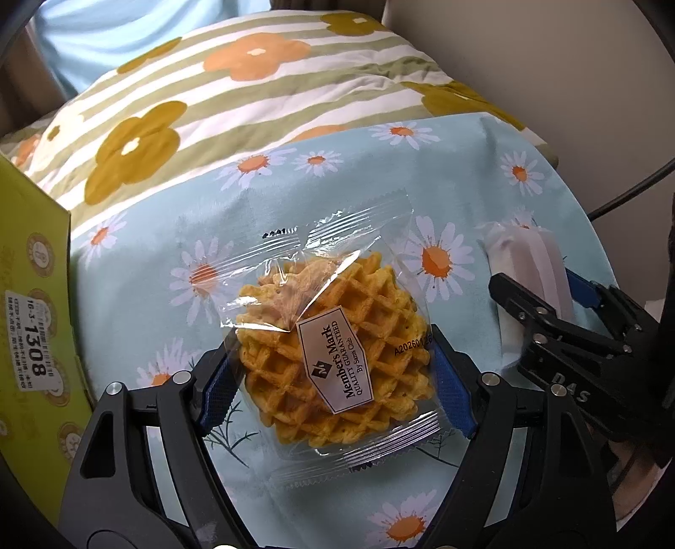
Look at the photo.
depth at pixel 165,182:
37.1 cm
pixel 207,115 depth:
43.4 cm
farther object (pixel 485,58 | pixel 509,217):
pixel 485,58
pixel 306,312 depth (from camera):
9.1 cm
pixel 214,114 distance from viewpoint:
43.6 cm
